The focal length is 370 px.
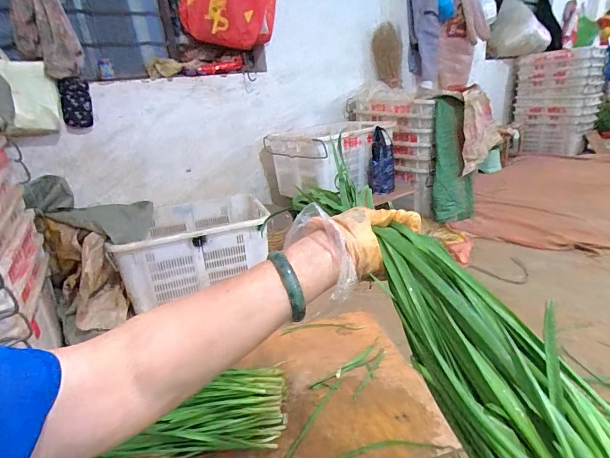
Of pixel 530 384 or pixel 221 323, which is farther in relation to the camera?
pixel 221 323

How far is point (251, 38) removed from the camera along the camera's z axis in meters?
2.009

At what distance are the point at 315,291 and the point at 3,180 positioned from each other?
1.298 meters

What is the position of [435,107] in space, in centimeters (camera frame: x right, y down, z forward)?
(75.2, -70.1, 214.2)

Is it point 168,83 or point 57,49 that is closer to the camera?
point 57,49

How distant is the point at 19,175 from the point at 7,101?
0.287m

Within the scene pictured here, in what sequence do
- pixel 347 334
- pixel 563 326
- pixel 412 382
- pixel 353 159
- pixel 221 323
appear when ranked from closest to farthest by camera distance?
pixel 221 323, pixel 412 382, pixel 347 334, pixel 563 326, pixel 353 159

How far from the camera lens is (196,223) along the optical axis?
1.881 metres

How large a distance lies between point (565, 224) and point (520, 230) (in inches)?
9.88

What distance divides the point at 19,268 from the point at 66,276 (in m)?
0.344

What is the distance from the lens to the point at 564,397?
0.805ft

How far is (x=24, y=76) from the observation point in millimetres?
1368

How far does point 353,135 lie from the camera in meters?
1.992

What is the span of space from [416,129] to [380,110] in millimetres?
357

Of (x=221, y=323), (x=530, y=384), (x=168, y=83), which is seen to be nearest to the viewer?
(x=530, y=384)

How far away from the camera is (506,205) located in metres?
2.542

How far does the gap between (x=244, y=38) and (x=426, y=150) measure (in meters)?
1.225

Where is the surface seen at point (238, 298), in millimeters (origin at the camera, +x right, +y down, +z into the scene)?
(-55, 58, 310)

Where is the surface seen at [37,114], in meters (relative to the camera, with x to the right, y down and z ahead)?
(-1.009, -0.433, 1.404)

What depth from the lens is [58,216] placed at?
1473mm

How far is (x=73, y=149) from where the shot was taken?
5.131ft

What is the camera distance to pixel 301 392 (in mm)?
692

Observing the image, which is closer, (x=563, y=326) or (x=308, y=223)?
(x=308, y=223)
